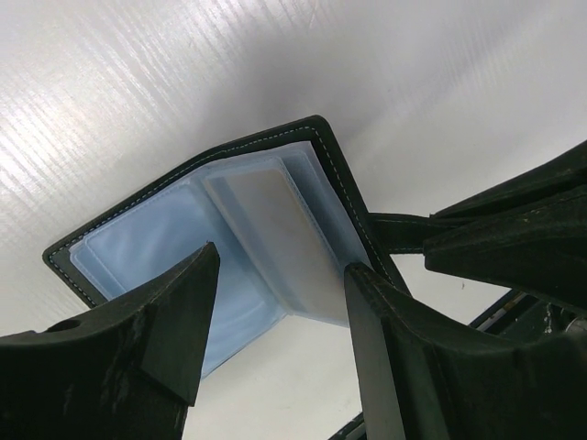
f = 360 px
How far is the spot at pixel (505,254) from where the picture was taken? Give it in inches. 4.0
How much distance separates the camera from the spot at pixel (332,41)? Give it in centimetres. 17.2
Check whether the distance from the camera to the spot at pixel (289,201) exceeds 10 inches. no
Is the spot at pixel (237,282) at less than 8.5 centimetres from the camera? no
